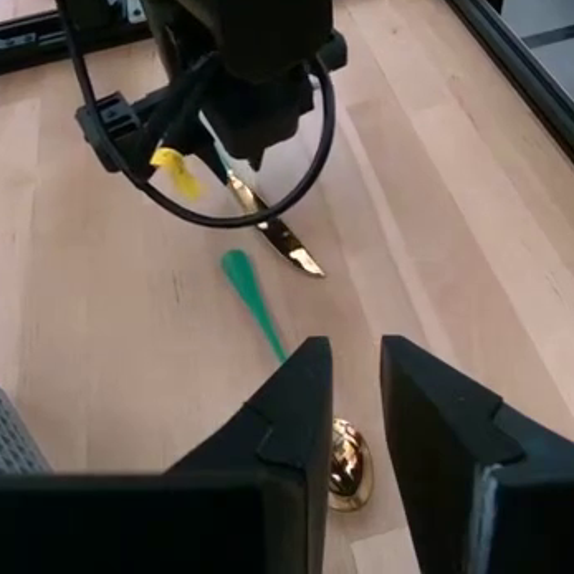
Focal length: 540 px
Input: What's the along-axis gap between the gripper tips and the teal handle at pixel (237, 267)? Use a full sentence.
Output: The forward distance from the fingertips along the gripper's pointing direction to the teal handle at pixel (237, 267) is 27.1 cm.
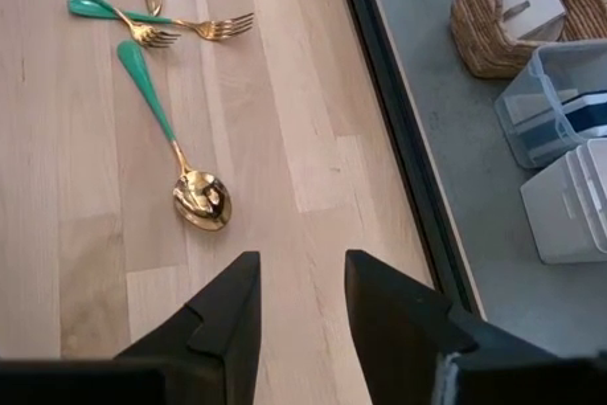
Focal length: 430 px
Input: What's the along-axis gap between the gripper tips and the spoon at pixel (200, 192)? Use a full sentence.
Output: The forward distance from the fingertips along the gripper's pointing direction to the spoon at pixel (200, 192) is 22.0 cm.
